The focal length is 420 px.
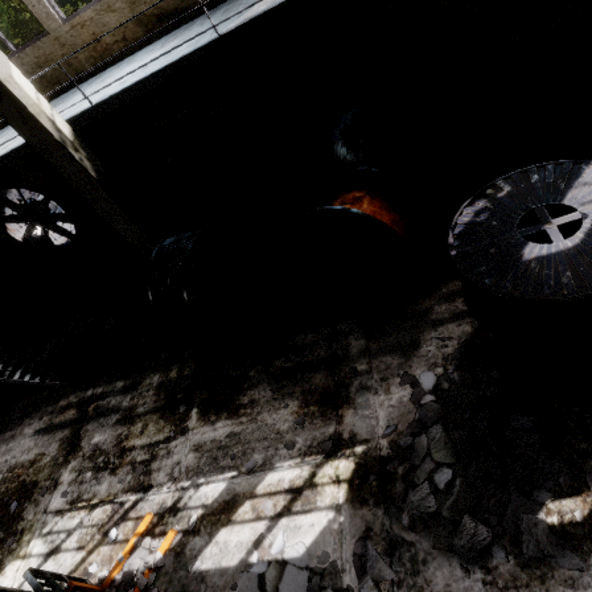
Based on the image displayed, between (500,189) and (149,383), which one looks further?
(149,383)

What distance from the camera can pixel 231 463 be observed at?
253 inches

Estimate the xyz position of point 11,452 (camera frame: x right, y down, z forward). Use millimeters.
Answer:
(-5848, 3279, 9247)

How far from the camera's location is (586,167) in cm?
453

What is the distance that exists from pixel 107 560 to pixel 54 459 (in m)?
2.89

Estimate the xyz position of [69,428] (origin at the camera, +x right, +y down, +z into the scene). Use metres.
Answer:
(-4.49, 2.69, 8.85)

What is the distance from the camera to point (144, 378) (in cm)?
877

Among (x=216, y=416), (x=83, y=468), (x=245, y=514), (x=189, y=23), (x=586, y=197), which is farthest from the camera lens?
(x=189, y=23)

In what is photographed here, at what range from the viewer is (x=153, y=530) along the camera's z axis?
6313 mm

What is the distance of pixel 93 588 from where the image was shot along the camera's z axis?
587 centimetres

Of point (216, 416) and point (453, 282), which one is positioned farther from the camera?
point (216, 416)

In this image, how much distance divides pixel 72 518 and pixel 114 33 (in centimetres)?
886

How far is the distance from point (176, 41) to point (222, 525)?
308 inches

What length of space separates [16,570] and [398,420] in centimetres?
663

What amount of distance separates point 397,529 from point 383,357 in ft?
7.89

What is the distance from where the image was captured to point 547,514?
13.5 ft

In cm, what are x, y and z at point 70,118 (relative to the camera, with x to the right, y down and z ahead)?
(-360, -286, 734)

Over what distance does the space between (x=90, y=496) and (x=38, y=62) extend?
8420 mm

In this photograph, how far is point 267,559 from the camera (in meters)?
5.22

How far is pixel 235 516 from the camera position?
5.82 meters

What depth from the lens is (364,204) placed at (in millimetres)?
5977

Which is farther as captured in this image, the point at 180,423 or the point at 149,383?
the point at 149,383

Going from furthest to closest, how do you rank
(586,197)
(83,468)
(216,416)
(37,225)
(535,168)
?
(37,225), (83,468), (216,416), (535,168), (586,197)
